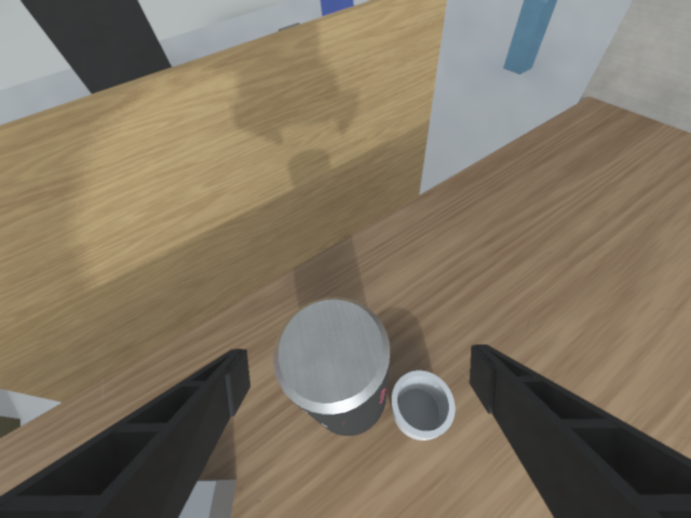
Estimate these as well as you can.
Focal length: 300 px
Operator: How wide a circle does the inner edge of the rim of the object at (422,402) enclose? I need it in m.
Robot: 0.037 meters.
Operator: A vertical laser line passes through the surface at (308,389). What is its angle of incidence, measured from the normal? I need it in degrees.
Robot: 0°.
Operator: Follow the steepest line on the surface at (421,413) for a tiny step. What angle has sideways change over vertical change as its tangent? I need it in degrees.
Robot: 90°.
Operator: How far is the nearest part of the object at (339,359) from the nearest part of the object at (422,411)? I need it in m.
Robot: 0.004 meters.
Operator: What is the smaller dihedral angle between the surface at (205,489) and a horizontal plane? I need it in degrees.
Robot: 0°.
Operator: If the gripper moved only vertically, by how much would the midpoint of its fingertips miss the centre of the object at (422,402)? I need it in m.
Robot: 0.041 meters.
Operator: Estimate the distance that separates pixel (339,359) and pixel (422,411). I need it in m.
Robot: 0.129 meters.
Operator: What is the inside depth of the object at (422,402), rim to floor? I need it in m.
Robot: 0.035 meters.
